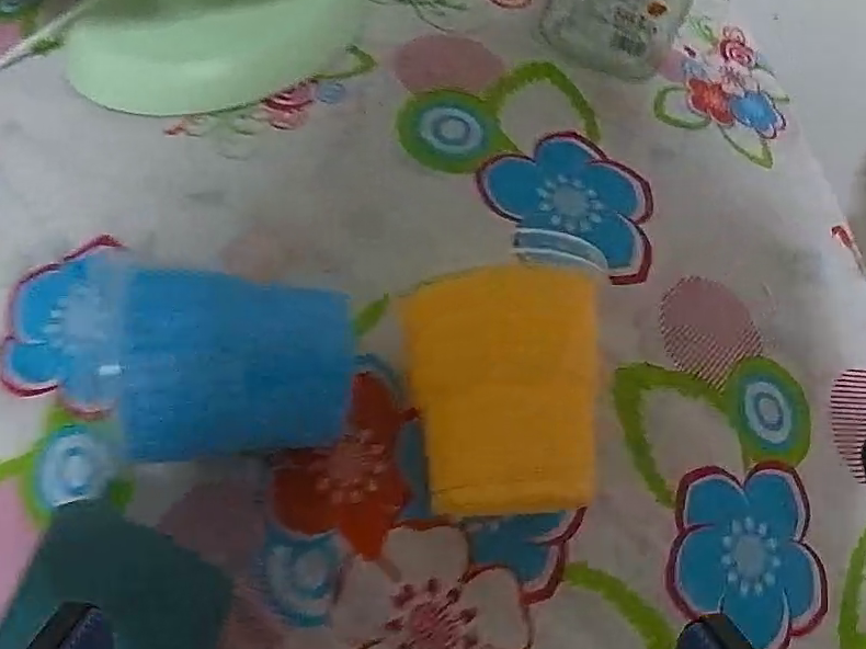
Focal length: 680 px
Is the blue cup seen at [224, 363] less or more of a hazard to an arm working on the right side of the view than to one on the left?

less

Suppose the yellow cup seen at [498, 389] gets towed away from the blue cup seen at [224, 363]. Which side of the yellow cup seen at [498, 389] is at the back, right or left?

left

